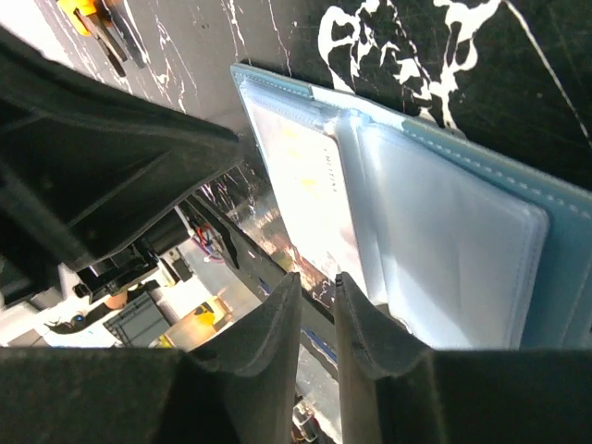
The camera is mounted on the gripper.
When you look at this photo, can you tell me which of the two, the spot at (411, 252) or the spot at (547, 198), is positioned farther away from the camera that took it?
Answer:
The spot at (411, 252) is the more distant one.
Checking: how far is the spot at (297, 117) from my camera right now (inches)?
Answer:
Roughly 5.7 inches.
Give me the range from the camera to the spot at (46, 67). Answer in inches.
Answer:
It's about 5.6 inches away.
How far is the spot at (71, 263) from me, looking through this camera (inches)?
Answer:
That's 6.3 inches.
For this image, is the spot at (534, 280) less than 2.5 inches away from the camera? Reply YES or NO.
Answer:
NO
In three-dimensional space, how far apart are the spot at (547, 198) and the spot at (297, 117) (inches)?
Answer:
It's about 3.5 inches.
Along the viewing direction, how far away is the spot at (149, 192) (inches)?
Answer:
Somewhere near 6.9 inches.
